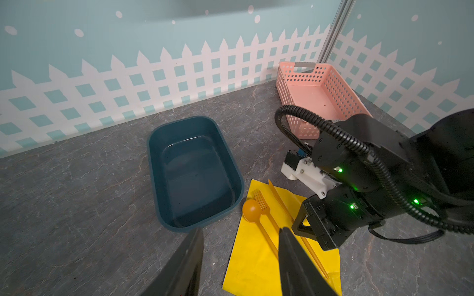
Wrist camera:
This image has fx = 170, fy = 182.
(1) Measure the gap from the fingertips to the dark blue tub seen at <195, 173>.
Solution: around 325 millimetres
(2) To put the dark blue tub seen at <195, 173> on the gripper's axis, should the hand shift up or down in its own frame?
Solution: down
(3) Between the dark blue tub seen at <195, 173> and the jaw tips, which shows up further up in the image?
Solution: the dark blue tub seen at <195, 173>
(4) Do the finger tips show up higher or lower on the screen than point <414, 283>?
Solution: higher
